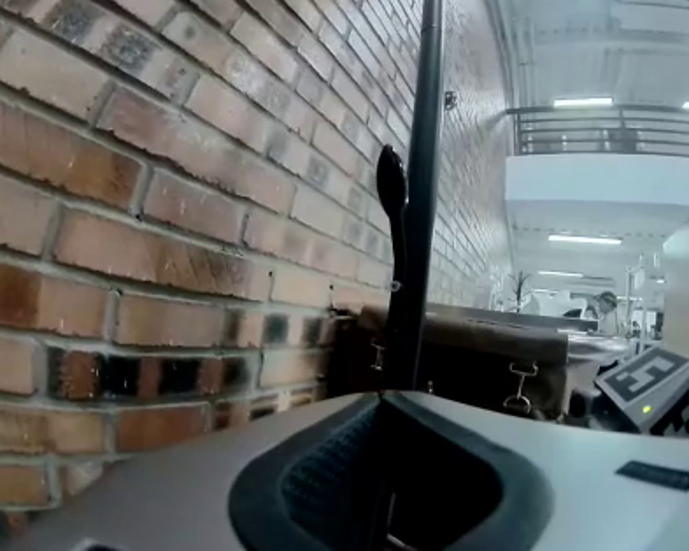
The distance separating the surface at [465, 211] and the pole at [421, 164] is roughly 118 centimetres.
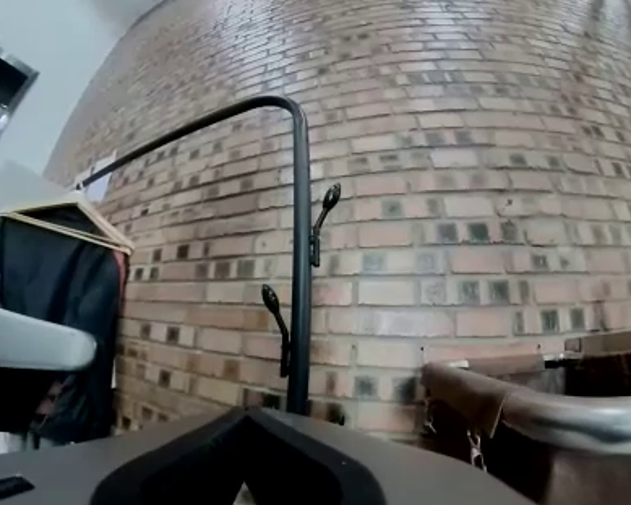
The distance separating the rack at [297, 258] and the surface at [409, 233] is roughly 32 centimetres.
